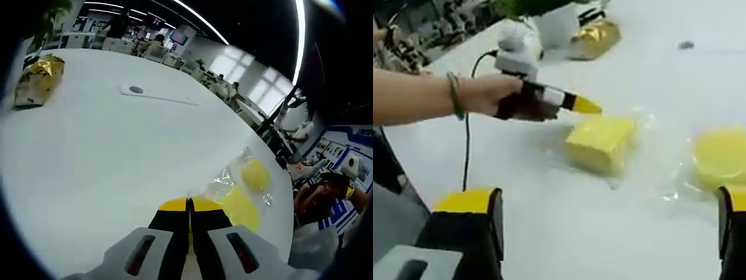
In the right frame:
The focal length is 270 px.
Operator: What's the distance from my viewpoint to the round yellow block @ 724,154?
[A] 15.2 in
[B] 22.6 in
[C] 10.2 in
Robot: [C]
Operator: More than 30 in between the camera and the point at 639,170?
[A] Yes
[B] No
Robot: [B]
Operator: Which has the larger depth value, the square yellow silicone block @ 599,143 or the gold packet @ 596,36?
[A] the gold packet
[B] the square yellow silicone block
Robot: [A]
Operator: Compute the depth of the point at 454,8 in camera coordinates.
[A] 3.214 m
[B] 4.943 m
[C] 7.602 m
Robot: [B]
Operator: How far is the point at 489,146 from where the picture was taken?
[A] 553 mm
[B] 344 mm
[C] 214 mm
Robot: [A]
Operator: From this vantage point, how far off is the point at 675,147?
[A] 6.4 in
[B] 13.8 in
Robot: [B]
